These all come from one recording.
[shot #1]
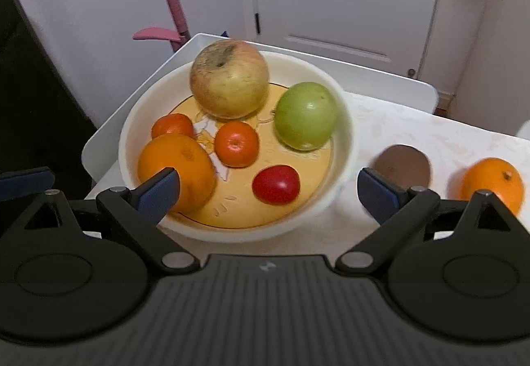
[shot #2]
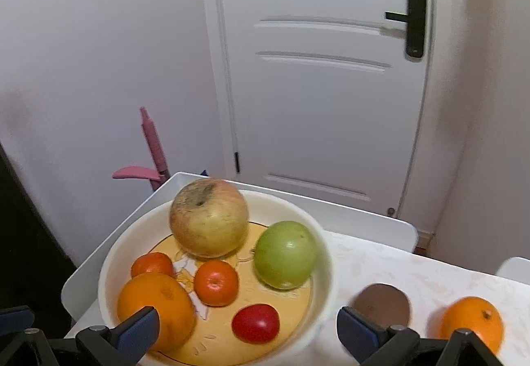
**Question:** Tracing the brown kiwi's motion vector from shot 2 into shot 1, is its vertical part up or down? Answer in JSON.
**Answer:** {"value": "up"}

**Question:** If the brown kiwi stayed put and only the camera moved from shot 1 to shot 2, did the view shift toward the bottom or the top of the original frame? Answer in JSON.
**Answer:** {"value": "the top"}

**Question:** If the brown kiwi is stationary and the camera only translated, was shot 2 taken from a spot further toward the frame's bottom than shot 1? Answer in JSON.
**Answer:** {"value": "no"}

